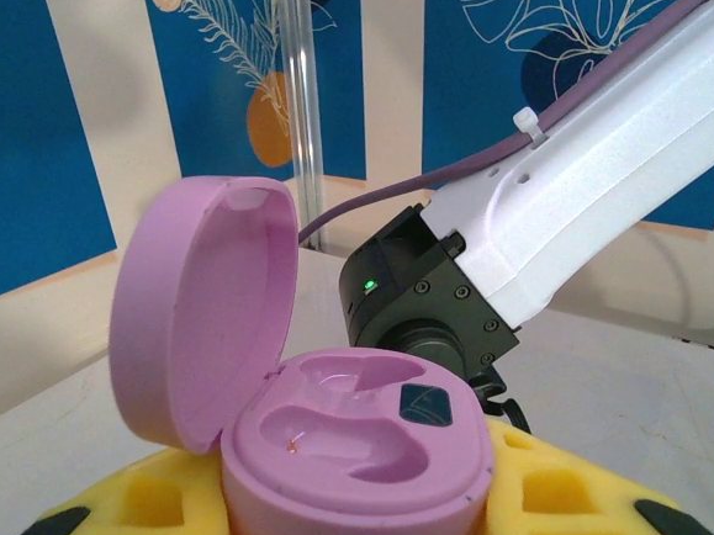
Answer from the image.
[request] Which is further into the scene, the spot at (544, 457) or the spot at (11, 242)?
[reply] the spot at (11, 242)
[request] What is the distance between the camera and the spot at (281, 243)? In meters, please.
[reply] roughly 0.101m
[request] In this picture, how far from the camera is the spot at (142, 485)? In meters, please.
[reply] roughly 0.069m
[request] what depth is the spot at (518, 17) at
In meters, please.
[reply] roughly 0.653m
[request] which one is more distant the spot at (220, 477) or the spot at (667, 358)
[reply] the spot at (667, 358)
